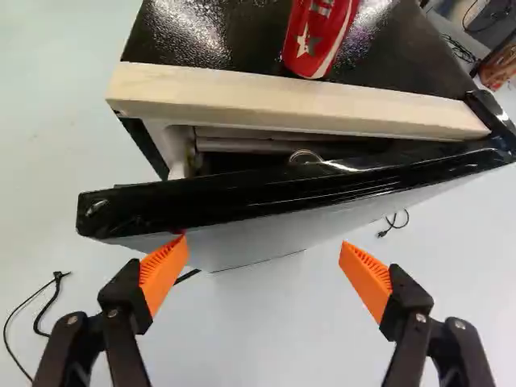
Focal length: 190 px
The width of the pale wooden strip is 2.3 in.
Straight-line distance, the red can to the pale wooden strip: 2.3 in.
